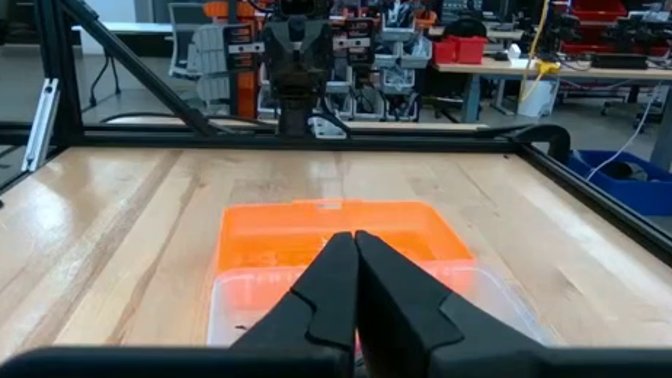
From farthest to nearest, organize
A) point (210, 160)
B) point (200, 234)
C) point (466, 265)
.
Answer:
point (210, 160)
point (200, 234)
point (466, 265)

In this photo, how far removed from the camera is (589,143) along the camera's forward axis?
323.6 centimetres

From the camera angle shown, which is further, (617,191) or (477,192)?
(617,191)

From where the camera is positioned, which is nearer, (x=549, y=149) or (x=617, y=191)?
(x=549, y=149)

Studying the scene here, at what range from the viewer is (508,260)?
1.528ft

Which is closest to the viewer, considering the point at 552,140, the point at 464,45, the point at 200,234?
the point at 200,234

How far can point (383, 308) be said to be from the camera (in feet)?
0.255

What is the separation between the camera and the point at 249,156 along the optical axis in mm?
709

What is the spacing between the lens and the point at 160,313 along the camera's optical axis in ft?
1.191

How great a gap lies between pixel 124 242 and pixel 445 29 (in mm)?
2244

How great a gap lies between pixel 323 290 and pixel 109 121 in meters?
0.841

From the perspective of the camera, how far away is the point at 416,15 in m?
2.157

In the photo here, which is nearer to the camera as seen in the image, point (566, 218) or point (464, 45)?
point (566, 218)

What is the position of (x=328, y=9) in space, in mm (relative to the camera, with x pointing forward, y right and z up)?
(596, -11, 232)

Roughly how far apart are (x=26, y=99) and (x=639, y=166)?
3874 mm

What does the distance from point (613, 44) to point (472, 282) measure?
2.997 meters

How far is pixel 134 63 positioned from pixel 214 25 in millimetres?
1964

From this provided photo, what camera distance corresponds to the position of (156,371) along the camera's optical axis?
34mm

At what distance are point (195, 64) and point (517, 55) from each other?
1.823 m

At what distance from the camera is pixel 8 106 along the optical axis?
3.016 metres

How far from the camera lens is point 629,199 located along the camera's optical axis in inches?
94.03

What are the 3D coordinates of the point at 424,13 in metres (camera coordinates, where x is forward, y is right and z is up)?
(2.175, 0.404, 0.815)

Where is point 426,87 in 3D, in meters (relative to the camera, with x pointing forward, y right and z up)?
(2.706, 0.514, 0.581)
